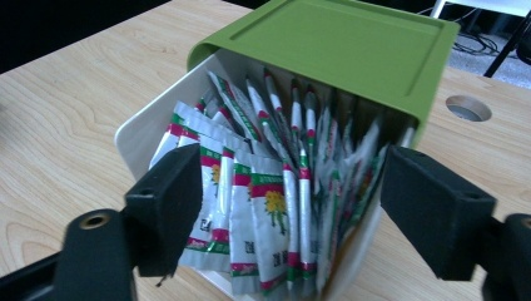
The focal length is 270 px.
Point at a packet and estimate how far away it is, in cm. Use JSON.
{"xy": [268, 201], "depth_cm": 15.4}
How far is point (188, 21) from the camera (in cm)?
48.8
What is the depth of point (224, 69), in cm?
20.0
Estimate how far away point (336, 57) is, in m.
0.173
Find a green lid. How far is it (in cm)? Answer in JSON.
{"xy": [367, 48], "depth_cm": 18.1}
